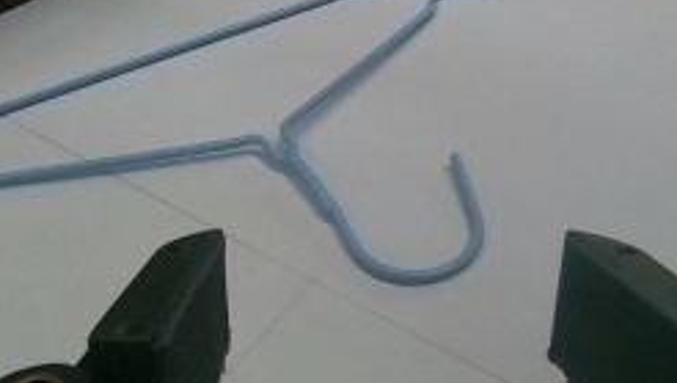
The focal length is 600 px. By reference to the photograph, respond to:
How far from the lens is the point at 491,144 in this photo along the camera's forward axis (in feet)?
0.808

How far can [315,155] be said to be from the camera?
0.249 m

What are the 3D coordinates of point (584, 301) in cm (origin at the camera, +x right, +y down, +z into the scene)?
(3.7, 1.7, 9.0)

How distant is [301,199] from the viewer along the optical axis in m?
0.230

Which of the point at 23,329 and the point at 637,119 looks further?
the point at 637,119

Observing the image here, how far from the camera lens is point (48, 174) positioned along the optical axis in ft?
0.821

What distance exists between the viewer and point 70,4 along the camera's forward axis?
0.373 metres

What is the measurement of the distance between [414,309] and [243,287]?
58mm

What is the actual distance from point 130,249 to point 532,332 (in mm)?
142

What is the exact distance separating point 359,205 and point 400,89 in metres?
0.078

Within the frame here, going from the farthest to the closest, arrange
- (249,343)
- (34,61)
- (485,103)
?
(34,61) → (485,103) → (249,343)

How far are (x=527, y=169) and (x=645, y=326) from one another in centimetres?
16.3

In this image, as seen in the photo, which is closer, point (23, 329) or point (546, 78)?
point (23, 329)

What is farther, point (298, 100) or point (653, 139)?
point (298, 100)

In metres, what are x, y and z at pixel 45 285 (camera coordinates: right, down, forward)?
(-0.103, 0.033, 0.207)

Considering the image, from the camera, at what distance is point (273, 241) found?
0.215 m

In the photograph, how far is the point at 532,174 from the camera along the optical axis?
0.231 metres

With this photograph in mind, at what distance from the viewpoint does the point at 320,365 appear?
176 mm

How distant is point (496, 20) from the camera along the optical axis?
0.320 metres

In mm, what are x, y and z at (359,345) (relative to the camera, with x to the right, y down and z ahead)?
(6, 47, 180)

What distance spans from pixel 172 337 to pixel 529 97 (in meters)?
0.232

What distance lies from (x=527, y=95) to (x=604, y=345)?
20.1 centimetres

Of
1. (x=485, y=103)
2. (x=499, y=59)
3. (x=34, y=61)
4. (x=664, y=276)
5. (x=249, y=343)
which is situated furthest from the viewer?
(x=34, y=61)
